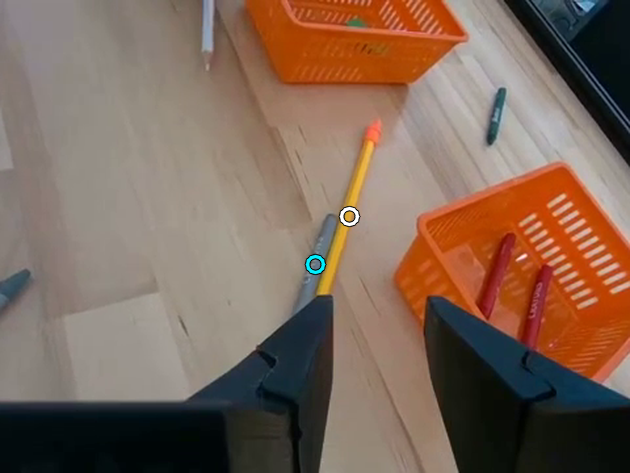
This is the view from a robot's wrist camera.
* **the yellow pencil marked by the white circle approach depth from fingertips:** 156 millimeters
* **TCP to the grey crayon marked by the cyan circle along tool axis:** 122 millimeters
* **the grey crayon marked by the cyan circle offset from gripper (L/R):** Left 27 millimeters
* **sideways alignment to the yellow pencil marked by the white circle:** Left 8 millimeters
